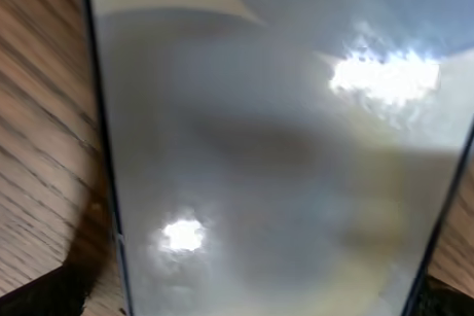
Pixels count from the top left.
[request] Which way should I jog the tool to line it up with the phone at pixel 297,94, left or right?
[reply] Confirmed: right.
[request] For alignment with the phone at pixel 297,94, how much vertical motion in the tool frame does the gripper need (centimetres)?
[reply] 5.6 centimetres up in the wrist view.
